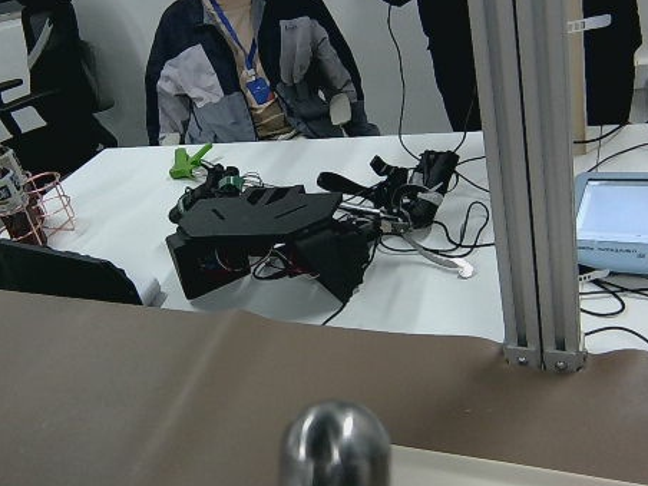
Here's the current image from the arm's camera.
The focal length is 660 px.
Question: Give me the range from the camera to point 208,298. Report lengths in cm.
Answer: Point 208,298 sits about 104.3 centimeters away.

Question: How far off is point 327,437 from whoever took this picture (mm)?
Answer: It's roughly 130 millimeters from the lens.

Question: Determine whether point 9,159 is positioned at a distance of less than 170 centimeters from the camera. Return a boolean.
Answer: True

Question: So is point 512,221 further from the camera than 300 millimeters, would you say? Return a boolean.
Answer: True

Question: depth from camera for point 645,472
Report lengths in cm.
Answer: Roughly 53.4 centimeters.

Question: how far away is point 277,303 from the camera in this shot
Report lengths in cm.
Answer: Looks like 99.4 centimeters.

